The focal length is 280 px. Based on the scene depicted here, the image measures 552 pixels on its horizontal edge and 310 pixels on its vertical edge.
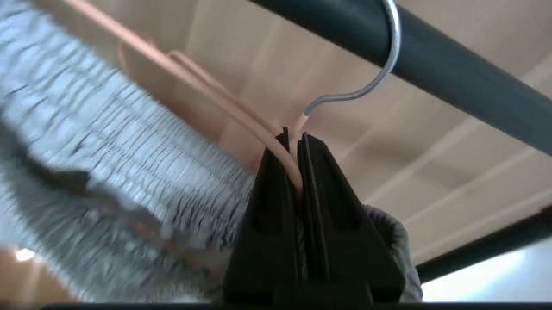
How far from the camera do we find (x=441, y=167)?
0.582 meters

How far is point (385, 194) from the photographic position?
0.664 metres

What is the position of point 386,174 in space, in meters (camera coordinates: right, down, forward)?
(0.240, 0.039, 0.596)

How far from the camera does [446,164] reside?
574 millimetres

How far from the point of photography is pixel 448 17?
0.333 meters

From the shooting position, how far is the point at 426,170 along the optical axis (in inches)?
23.35

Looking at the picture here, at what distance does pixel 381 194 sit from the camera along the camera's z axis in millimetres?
663

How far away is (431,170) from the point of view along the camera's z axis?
1.942ft

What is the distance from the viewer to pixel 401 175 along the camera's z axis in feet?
1.998

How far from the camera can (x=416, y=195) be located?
2.218 ft

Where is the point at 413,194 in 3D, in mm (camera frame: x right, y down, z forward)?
(337, 93, 676)
